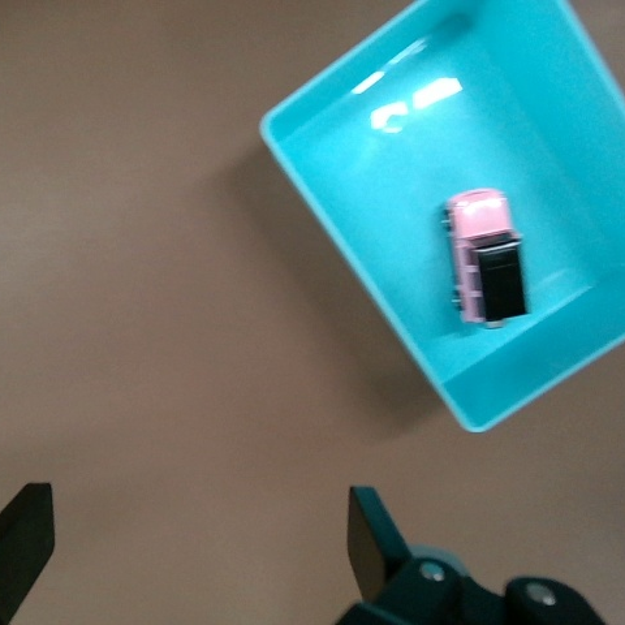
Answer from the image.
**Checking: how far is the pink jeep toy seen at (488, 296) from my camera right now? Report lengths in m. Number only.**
0.457

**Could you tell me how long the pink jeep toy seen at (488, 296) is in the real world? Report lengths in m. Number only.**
0.130

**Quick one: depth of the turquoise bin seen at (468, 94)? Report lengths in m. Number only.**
0.479

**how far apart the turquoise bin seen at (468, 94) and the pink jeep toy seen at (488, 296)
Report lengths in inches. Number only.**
7.7

